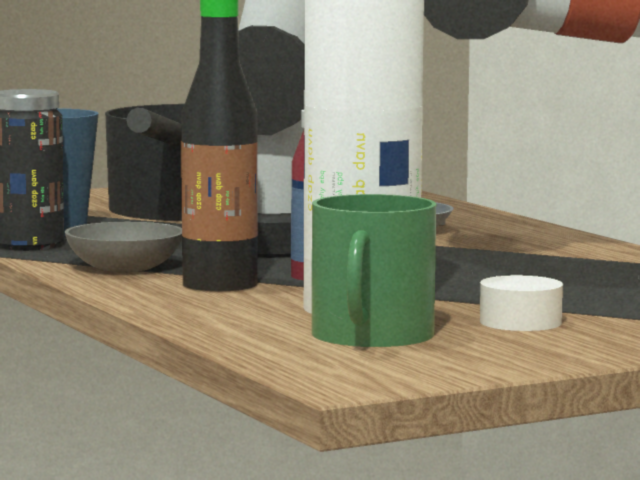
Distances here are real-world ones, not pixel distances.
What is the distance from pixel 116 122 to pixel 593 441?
637mm

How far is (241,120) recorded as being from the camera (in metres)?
1.642

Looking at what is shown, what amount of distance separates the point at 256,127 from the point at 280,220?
15.9cm

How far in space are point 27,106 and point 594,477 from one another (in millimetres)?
804

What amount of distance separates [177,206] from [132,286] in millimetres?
329

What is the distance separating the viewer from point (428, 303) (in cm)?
148.5

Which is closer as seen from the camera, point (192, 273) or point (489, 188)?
point (192, 273)

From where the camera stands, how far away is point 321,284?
1481 millimetres

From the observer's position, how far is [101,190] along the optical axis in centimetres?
220.3

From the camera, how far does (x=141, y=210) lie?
201.7 cm

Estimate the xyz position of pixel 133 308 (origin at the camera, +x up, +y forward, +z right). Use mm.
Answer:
(-52, 1595, -141)

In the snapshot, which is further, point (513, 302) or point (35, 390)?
point (35, 390)

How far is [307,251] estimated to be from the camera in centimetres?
157.9

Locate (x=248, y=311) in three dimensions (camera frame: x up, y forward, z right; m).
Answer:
(-0.054, 1.587, -0.054)

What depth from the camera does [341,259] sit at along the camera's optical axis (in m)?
1.464

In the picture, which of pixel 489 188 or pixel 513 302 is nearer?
pixel 513 302

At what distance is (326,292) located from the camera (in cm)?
147.7
